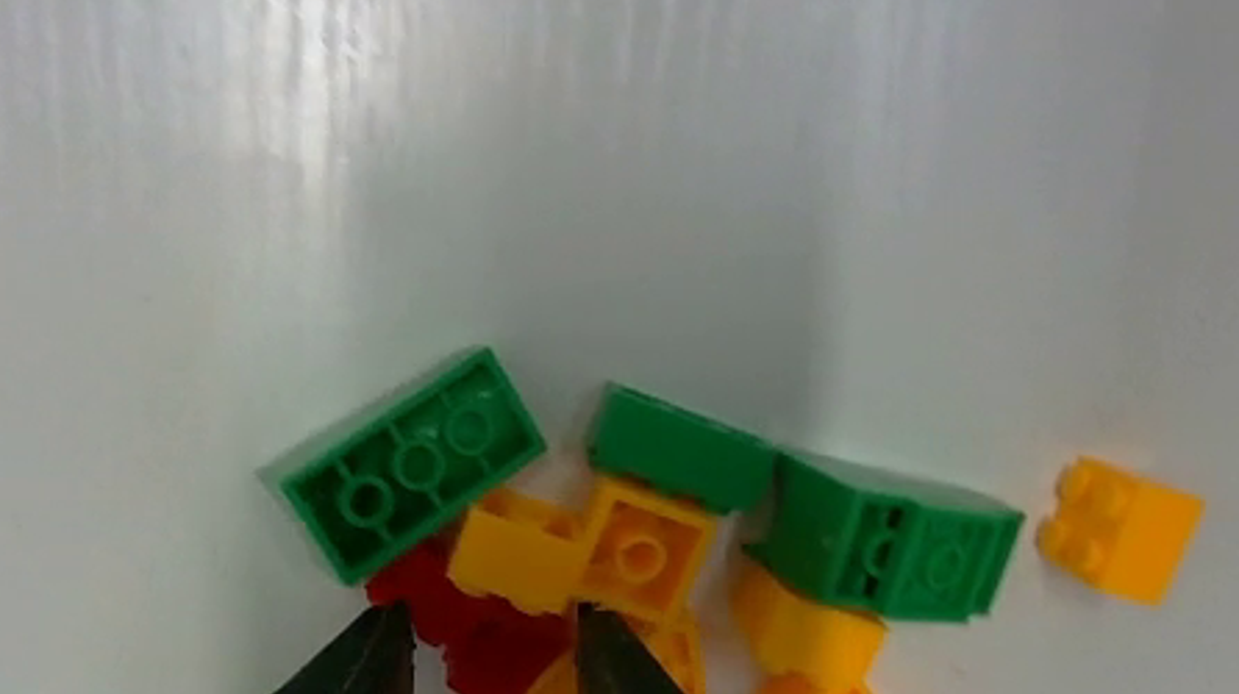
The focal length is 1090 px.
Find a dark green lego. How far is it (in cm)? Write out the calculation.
Position in the image: (901, 548)
Endpoints: (775, 518), (1002, 570)
Apparent size = √((1002 - 775)² + (570 - 518)²) = 233 px
Actual size ≈ 3.2 cm
Depth = focal length × actual size / apparent size = 1090 × 3.2 / 233 = 15.0 cm
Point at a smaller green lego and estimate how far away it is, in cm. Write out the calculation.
Position in the image: (654, 442)
Endpoints: (596, 422), (768, 485)
Apparent size = √((768 - 596)² + (485 - 422)²) = 183 px
Actual size ≈ 2.5 cm
Depth = focal length × actual size / apparent size = 1090 × 2.5 / 183 = 14.9 cm
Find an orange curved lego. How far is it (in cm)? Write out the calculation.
Position in the image: (795, 637)
Endpoints: (731, 602), (867, 665)
Apparent size = √((867 - 731)² + (665 - 602)²) = 150 px
Actual size ≈ 2.1 cm
Depth = focal length × actual size / apparent size = 1090 × 2.1 / 150 = 15.3 cm
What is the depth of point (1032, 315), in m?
0.149
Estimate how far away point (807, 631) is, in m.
0.145
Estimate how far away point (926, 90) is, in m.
0.140
